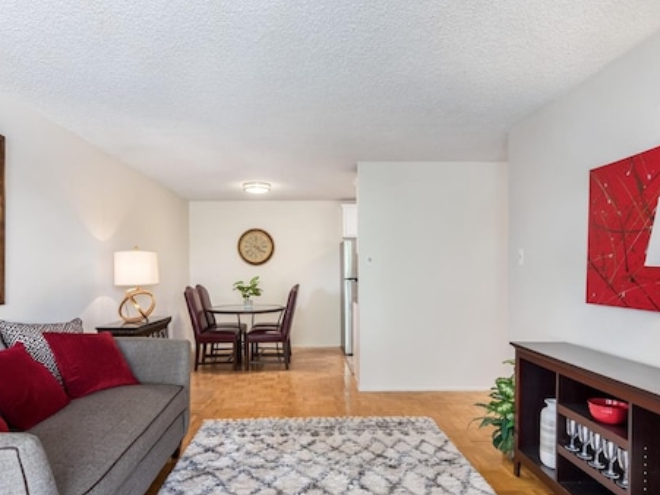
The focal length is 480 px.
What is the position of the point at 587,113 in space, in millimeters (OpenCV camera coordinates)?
(1430, -741, 2754)

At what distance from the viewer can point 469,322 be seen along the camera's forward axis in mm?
4736

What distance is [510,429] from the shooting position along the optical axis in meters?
2.85

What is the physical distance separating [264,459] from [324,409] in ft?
3.79

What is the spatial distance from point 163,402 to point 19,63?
1870 millimetres

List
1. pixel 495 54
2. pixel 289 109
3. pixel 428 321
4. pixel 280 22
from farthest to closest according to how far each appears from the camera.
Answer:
pixel 428 321 > pixel 289 109 > pixel 495 54 > pixel 280 22

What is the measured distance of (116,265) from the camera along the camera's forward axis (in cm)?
399

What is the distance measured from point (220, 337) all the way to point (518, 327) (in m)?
3.34

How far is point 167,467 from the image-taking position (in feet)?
8.95

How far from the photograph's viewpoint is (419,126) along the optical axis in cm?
360

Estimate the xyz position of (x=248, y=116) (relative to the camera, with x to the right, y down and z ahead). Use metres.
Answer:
(-0.55, -0.88, 3.25)

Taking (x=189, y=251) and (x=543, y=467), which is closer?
(x=543, y=467)

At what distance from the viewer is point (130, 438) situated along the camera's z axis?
1.98 m

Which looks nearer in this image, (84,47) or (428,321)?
(84,47)

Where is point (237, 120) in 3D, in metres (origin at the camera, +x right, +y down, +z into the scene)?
(-0.64, -0.87, 3.33)

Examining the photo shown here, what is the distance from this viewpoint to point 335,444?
308cm

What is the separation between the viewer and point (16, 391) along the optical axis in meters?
2.05

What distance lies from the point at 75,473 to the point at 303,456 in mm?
1550

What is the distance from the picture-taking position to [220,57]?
2.37 meters

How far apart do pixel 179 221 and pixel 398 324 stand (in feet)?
11.4

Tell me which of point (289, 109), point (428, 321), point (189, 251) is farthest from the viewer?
point (189, 251)

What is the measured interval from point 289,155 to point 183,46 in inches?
84.7

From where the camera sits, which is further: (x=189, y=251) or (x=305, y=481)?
(x=189, y=251)
